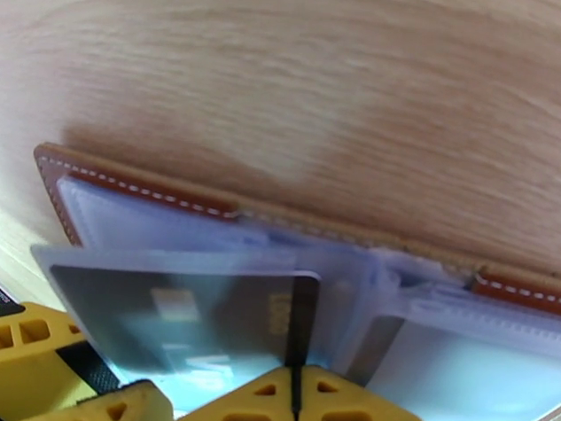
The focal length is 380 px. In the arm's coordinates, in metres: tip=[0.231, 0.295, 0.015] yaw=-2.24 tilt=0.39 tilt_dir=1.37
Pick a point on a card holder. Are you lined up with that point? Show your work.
Card holder: pixel (483, 312)
Going straight down, the gripper lands at: (310, 356)
Gap right in the picture ≈ 0.033 m
Gap up in the picture ≈ 0.042 m
Picture right, in the arm's axes = (cos(yaw), sin(yaw)) = (cos(-2.24), sin(-2.24)) = (-0.620, -0.784)
Picture up, in the arm's axes = (-sin(yaw), cos(yaw)) = (0.784, -0.620)
Move = gap right × picture right + gap up × picture up = 0.033 × (-0.620, -0.784) + 0.042 × (0.784, -0.620) = (0.012, -0.052) m
New position = tip + move = (0.231, 0.295) + (0.012, -0.052) = (0.243, 0.243) m
Length of the move = √(0.012² + (-0.052)²) = 0.053 m
Lined up (within 0.02 m)? 0.053 ≥ 0.02, so no
